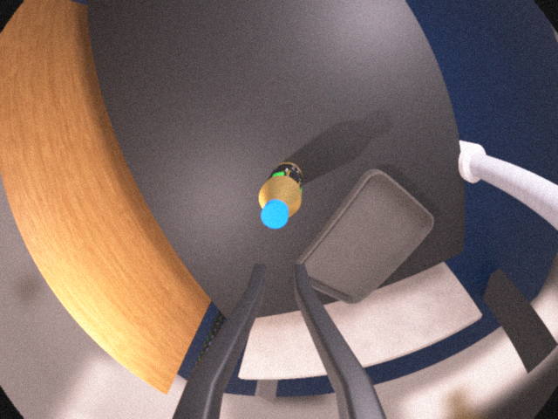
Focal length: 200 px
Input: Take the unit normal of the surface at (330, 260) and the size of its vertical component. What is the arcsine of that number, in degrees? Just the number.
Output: 90
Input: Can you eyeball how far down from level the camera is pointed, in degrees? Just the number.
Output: 66
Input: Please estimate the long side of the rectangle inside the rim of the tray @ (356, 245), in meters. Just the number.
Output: 0.293
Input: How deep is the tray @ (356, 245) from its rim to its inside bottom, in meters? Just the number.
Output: 0.021
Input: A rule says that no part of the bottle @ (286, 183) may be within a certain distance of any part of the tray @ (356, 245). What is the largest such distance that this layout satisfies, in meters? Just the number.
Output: 0.093
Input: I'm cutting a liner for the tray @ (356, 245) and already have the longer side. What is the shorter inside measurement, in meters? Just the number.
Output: 0.201
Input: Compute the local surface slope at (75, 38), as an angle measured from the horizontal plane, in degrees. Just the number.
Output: 90
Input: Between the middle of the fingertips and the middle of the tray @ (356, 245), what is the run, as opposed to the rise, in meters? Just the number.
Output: 0.222
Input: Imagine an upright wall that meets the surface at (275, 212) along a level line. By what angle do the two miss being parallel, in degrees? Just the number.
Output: 90
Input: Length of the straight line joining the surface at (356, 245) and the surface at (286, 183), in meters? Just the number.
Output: 0.260
